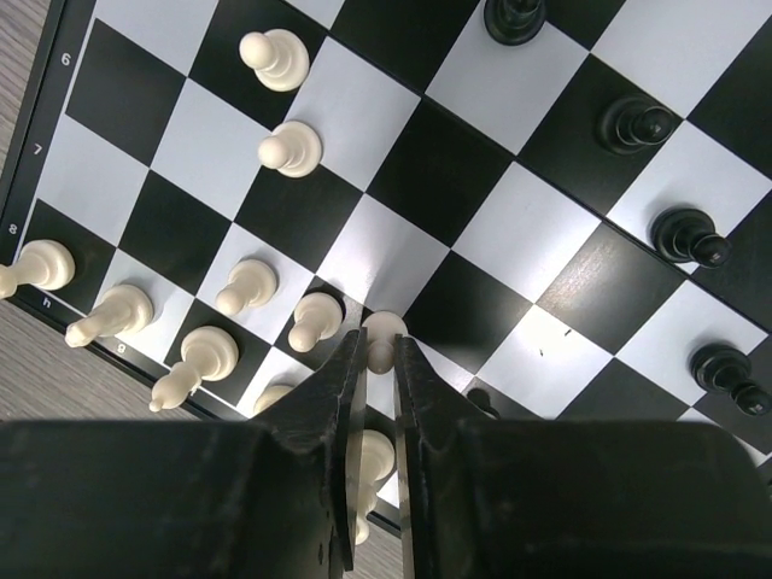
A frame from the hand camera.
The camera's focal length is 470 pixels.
Prompt: fingertips past the board @ 465,208 after moving the gripper 1.1 cm forward? (Y/N)
Response: N

Prompt: which is closer to the gripper fingertips, the white pawn @ 210,350 or the small black pawn @ 684,235?
Response: the white pawn

Prompt: To end up at the small black pawn @ 684,235, should the board @ 465,208 be nudged left or right?
Response: right

Prompt: The board @ 465,208 remains still. In the picture, must the white pawn @ 210,350 travel down or up to get to it?
Response: up

